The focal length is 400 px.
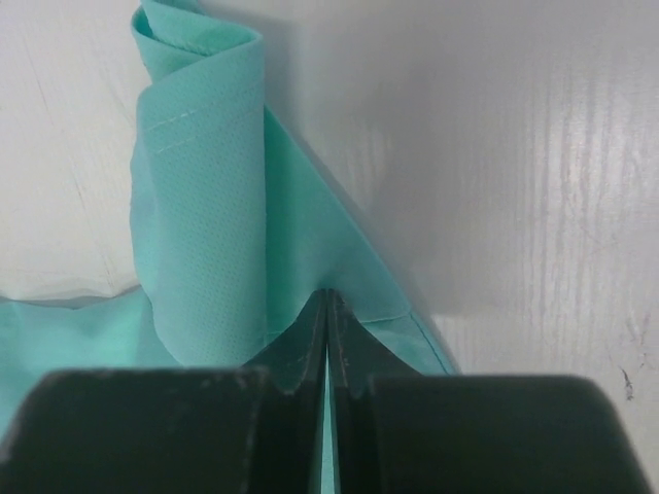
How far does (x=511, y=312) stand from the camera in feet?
0.438

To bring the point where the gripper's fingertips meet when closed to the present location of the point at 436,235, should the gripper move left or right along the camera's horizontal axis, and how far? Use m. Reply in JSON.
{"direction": "right", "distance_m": 0.036}

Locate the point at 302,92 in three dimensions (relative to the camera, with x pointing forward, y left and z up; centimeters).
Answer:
(12.6, 0.9, 5.0)

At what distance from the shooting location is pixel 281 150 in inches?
5.23

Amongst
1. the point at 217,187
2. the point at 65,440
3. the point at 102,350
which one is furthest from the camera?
the point at 102,350

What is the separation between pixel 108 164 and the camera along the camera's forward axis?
162mm

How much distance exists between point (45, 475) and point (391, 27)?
11.9cm

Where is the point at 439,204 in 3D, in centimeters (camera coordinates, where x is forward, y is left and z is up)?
(12.6, -3.4, 1.5)

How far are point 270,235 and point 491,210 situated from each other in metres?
0.074

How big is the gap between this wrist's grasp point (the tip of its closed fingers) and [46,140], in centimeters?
13.6

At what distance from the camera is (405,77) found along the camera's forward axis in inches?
4.52

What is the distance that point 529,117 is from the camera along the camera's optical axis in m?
0.109

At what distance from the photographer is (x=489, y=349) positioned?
142 mm

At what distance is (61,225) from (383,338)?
15.6cm

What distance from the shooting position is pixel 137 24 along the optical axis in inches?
4.87

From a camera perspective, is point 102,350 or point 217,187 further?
point 102,350

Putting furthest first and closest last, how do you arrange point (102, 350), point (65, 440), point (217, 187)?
point (102, 350)
point (217, 187)
point (65, 440)

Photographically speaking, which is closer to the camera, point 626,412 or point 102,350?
point 626,412

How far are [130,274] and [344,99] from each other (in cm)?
12.7

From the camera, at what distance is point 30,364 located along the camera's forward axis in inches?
8.42

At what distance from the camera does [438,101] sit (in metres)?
0.114

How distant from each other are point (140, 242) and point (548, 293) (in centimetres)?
14.5

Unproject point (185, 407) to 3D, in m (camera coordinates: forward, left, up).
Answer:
(0.032, 0.011, -0.012)

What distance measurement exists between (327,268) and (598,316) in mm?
89

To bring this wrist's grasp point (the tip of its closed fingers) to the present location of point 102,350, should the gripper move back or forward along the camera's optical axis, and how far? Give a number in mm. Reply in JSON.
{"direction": "forward", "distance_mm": 44}

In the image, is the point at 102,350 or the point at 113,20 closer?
the point at 113,20

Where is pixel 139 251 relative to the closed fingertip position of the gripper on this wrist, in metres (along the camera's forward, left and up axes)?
(0.005, 0.072, 0.018)
